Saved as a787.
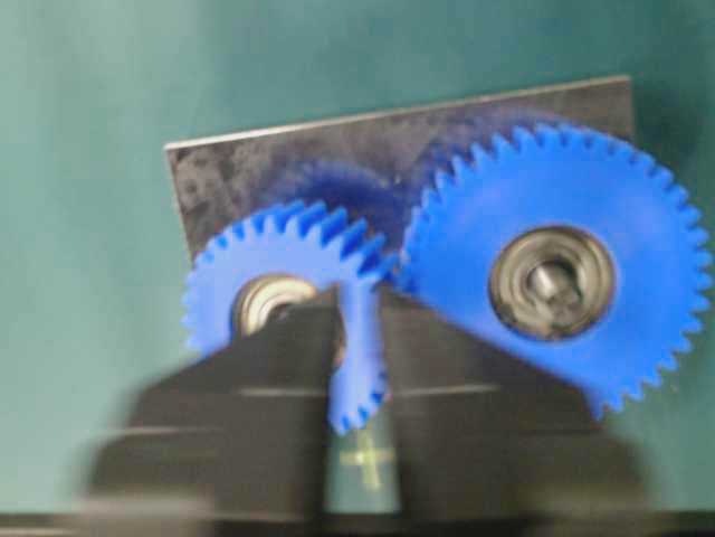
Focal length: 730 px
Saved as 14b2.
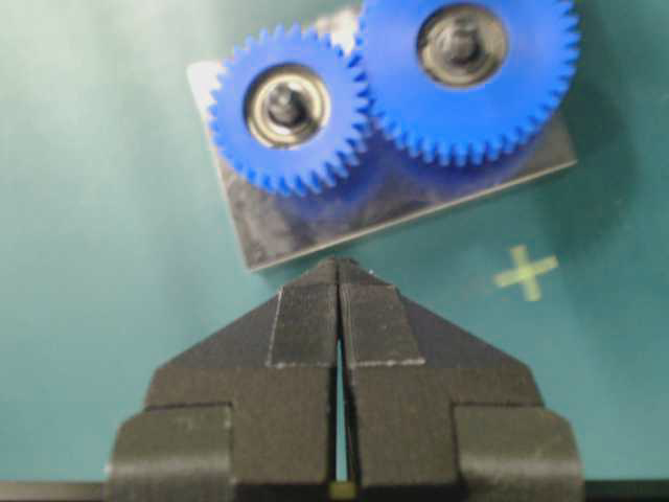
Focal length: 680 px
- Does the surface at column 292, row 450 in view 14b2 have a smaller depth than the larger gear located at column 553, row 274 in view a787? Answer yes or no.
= Yes
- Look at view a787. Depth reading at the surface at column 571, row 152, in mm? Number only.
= 185
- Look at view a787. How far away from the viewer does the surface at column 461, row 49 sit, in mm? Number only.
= 239
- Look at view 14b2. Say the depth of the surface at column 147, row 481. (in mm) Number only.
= 77
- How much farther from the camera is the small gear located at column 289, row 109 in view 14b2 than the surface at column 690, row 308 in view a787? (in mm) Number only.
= 58
